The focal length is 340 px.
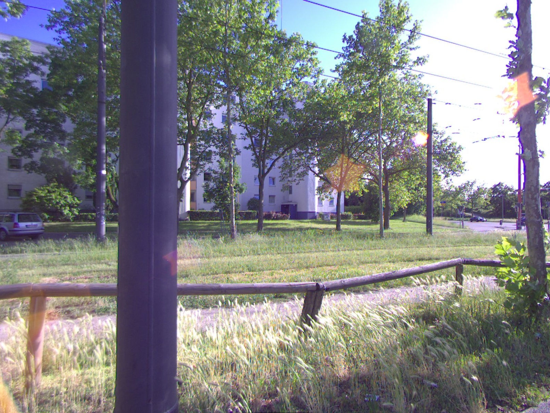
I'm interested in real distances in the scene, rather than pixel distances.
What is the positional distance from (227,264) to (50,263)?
4482 millimetres

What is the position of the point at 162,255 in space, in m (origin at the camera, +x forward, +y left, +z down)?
(10.42, 3.45, 1.43)

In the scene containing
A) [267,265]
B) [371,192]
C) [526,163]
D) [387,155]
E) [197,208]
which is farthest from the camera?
[371,192]

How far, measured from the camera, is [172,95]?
1999mm

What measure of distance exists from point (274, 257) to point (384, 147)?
2707cm

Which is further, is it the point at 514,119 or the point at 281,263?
the point at 281,263

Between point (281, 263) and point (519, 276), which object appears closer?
point (519, 276)

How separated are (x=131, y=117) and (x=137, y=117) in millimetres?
31

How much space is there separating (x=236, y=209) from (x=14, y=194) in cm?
2349

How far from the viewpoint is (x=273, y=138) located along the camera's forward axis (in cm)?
2920

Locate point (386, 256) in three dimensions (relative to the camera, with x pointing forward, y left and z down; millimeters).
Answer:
(10200, -3382, 1465)

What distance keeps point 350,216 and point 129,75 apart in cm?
5552

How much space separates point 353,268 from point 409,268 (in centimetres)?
128

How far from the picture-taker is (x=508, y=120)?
14.8 feet

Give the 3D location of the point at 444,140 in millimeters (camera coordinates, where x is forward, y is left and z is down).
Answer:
(31833, -16155, -6015)

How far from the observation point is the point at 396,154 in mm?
33597

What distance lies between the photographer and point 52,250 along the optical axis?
9665 millimetres

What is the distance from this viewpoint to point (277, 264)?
8.78 metres

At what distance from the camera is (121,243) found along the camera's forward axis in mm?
10672

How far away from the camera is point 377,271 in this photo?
7.98 metres

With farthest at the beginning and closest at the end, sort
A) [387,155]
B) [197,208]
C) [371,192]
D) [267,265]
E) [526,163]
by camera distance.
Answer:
[371,192], [197,208], [387,155], [267,265], [526,163]

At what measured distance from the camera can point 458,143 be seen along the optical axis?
31469 millimetres

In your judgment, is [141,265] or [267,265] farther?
[267,265]
